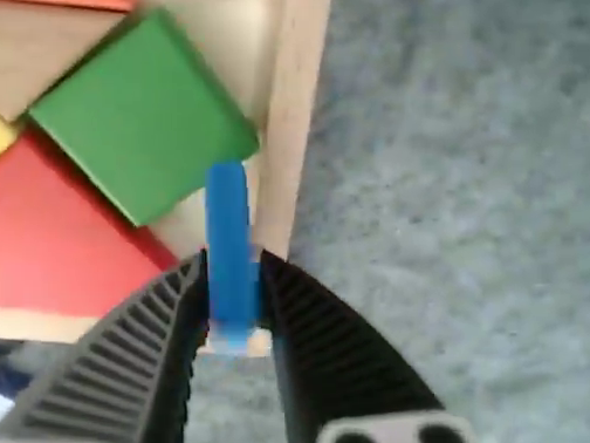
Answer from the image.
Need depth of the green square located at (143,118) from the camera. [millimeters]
106 millimeters
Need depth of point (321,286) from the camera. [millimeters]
109 millimeters
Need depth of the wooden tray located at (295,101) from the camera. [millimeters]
110 millimeters
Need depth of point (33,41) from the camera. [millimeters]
98 millimeters
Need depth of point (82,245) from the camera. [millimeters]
120 millimeters
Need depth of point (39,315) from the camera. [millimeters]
131 millimeters
